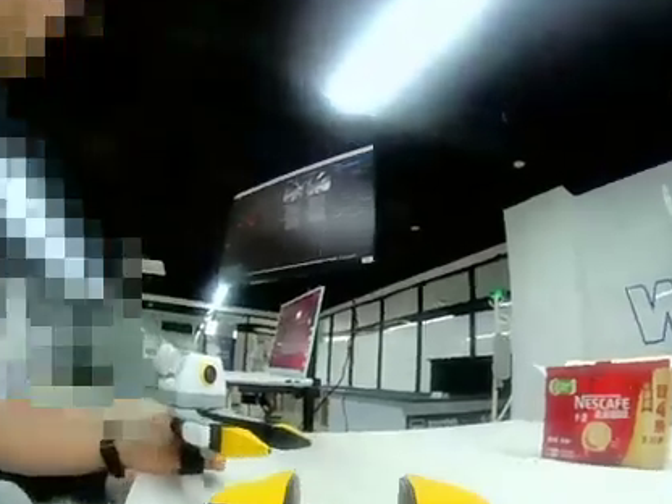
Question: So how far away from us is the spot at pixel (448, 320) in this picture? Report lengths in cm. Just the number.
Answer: 437.9

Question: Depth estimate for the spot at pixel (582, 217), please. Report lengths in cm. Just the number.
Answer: 247.2

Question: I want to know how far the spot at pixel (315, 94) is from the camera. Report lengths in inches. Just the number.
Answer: 87.4

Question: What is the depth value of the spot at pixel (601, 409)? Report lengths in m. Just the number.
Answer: 0.377

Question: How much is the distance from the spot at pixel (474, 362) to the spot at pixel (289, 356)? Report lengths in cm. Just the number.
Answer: 312.4

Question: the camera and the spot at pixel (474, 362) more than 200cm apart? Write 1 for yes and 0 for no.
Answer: 1

